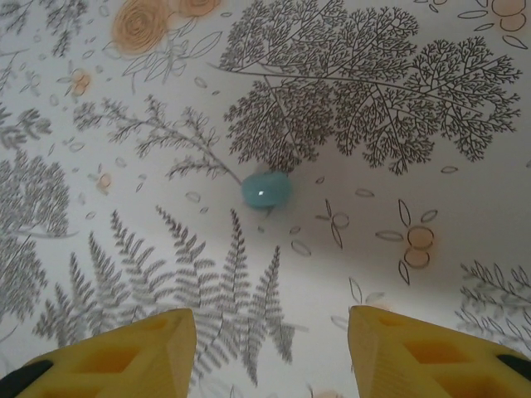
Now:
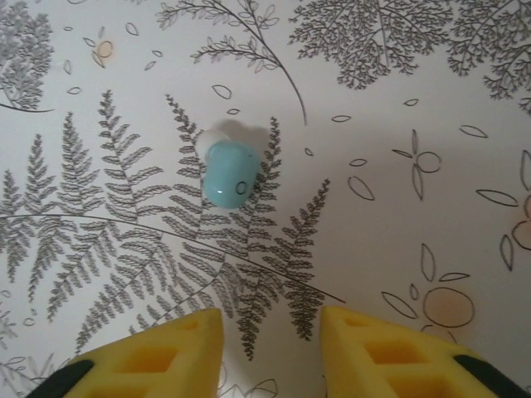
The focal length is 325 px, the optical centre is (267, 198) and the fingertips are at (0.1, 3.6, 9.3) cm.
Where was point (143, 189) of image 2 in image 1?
[155, 278]
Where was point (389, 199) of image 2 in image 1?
[321, 252]
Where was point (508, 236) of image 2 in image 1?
[402, 261]
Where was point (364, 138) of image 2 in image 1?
[295, 212]
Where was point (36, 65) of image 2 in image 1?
[58, 201]
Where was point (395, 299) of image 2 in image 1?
[341, 320]
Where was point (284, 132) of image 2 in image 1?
[240, 218]
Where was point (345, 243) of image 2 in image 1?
[299, 288]
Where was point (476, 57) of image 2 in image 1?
[354, 140]
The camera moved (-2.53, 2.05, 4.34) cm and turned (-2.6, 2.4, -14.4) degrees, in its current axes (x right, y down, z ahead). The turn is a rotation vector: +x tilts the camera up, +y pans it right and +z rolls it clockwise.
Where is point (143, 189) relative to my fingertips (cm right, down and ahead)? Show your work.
In image 1: (155, 278)
Lens distortion: small
With the camera's turn undone = (155, 278) rotated by (2.6, -2.4, 14.4) degrees = (126, 232)
Parallax in y = 232 - 189 = 43 px
Pixels from centre = 232 - 198 = 34 px
Depth = (focal length · move down - pixels from centre · move ahead) / parallax = (325 · 2.05 - 34 · 4.34) / 43 = (666.25 - 147.56) / 43 = 518.69 / 43 = 12.1 cm
Right of the camera = (x - centre x) · depth / focal length = (143 - 267) · 12.1 / 325 = -4.6 cm
Down from the camera = (y - centre y) · depth / focal length = (189 - 198) · 12.1 / 325 = -0.3 cm
Offset = (right, down, depth) - fingertips = (-4.6, -0.3, 12.1) - (0.1, 3.6, 9.3) = (-4.7, -3.9, 2.8) cm
Would closing now pinch that exact spot? no
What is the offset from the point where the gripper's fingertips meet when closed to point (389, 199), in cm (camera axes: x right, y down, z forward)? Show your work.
In image 1: (321, 252)
Lens distortion: small
With the camera's turn undone = (321, 252) rotated by (2.6, -2.4, 14.4) degrees = (294, 247)
Parallax in x = 294 - 389 = -95 px
Pixels from centre = 294 - 267 = 27 px
Depth = (focal length · move right - pixels from centre · move ahead) / parallax = (325 · (-2.53) - 27 · 4.34) / (-95) = (-822.25 - 117.18) / (-95) = -939.43 / (-95) = 9.9 cm
Right of the camera = (x - centre x) · depth / focal length = (389 - 267) · 9.9 / 325 = 3.7 cm
Down from the camera = (y - centre y) · depth / focal length = (199 - 198) · 9.9 / 325 = 0.0 cm
Offset = (right, down, depth) - fingertips = (3.7, 0.0, 9.9) - (0.1, 3.6, 9.3) = (3.6, -3.6, 0.6) cm
Would closing now pinch that exact spot? no
